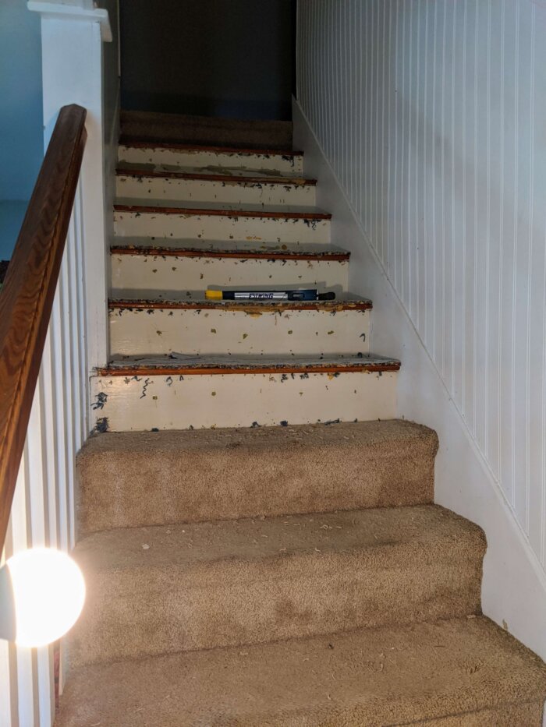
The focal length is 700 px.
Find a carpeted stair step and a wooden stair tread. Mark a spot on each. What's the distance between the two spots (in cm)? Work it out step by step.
Carpeted stair step: pixel (271, 580), depth ≈ 151.3 cm
Wooden stair tread: pixel (243, 365), depth ≈ 187.8 cm
Gap across the image ≈ 46.9 cm
Depth gap = 187.8 − 151.3 = 36.5 cm
Straight-line distance = √(gap across the image² + depth gap²) = √(46.9² + 36.5²) = 59.4 cm
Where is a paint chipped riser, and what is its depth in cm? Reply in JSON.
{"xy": [241, 399], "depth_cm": 189.7}
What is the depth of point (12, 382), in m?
1.090
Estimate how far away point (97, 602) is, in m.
1.446
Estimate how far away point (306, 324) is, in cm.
216.2
